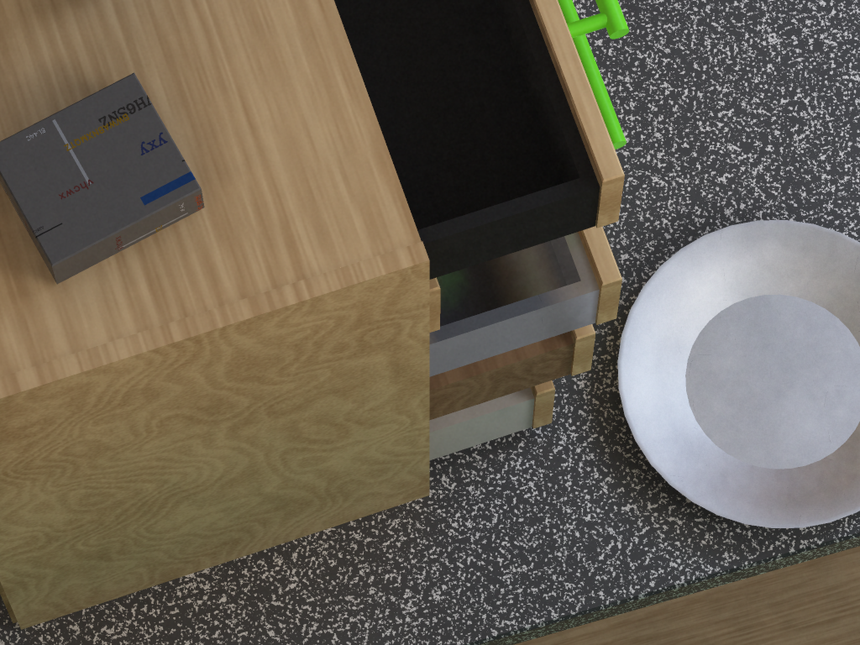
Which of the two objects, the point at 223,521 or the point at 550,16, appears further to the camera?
the point at 223,521

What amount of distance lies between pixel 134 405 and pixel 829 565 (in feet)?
4.495

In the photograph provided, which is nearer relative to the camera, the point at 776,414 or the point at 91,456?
the point at 91,456

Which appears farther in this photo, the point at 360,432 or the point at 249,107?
the point at 360,432

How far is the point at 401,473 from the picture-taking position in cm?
220.2

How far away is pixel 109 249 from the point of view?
6.077 feet

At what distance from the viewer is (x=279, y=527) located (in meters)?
2.222

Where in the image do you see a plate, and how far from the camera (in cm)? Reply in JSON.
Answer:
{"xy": [752, 373], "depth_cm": 228.9}

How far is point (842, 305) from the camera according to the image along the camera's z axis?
2299 mm

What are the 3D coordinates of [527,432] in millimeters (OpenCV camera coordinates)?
(59, 67, 2281)

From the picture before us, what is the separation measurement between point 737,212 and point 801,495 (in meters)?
0.190

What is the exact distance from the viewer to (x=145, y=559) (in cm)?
219.1

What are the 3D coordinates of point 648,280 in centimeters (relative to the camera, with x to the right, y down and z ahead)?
(13.4, -2.5, 228.8)

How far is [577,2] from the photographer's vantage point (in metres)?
2.371

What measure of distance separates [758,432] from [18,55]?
59.4 cm

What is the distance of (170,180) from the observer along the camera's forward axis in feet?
6.056

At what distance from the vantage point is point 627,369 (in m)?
2.272

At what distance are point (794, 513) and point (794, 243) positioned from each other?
0.568 ft
